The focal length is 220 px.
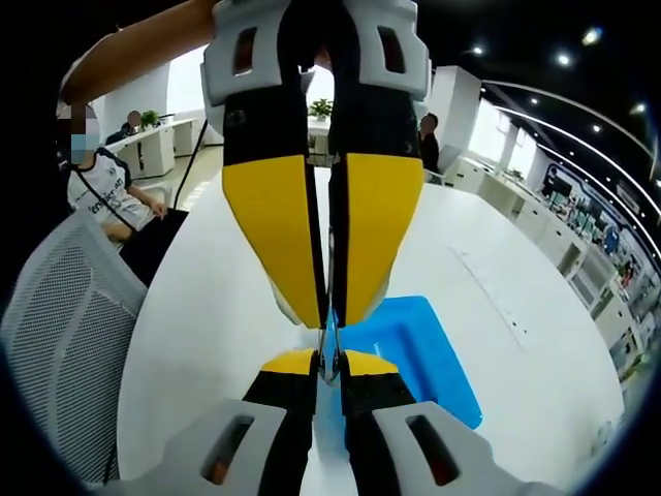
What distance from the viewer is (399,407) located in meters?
0.056

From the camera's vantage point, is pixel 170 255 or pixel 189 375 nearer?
pixel 189 375

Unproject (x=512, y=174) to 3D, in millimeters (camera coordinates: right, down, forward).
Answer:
(4256, -1855, 3597)

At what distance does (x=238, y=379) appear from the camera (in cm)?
17.7

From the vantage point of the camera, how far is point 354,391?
69mm

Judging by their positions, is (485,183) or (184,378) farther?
(485,183)

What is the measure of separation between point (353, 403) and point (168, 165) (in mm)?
3772

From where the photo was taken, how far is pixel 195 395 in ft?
0.490

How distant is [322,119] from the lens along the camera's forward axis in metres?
2.660

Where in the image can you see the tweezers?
(328, 350)

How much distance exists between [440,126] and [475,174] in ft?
4.759

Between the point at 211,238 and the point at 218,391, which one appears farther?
the point at 211,238

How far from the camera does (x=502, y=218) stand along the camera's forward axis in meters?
0.748

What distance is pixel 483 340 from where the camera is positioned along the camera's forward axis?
0.835ft

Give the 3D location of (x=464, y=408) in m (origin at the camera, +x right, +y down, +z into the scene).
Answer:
(0.127, 0.151, 0.141)

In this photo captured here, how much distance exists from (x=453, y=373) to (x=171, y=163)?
3.889 m

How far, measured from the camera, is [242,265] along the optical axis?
0.305 meters

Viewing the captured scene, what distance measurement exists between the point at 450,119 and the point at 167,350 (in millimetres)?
4673
